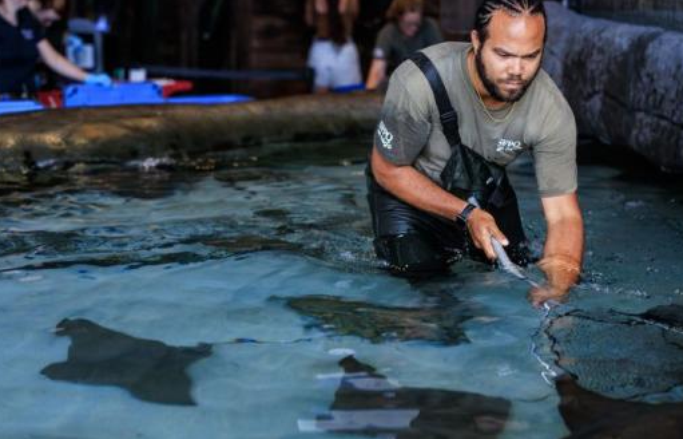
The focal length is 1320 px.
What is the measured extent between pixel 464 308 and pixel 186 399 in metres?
1.58

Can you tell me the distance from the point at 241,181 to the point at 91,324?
3691 mm

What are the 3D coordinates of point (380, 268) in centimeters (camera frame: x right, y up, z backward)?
(19, -24, -641)

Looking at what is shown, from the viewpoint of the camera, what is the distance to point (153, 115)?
10.0m

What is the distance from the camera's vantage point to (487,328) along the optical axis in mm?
5507

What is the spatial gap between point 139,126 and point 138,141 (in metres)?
0.12

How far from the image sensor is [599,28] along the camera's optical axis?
10.6m

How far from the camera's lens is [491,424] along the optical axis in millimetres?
4388

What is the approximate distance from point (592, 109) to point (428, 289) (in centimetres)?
490

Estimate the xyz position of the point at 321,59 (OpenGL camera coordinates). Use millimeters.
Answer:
(-201, 1598, -13133)

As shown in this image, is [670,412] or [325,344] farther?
[325,344]

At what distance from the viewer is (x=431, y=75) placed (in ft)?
18.4

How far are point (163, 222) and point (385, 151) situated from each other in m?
2.31

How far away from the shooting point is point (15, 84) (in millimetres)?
10477

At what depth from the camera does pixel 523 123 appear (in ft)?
18.4

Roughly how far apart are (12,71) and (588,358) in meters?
6.65

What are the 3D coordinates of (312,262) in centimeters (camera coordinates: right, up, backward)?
(-15, -22, -670)

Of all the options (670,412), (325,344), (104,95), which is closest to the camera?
(670,412)

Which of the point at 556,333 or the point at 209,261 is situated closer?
the point at 556,333

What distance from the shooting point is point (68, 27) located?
1255 centimetres

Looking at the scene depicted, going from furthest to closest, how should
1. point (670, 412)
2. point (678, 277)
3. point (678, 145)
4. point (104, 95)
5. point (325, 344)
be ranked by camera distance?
point (104, 95)
point (678, 145)
point (678, 277)
point (325, 344)
point (670, 412)

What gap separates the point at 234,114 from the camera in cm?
1062
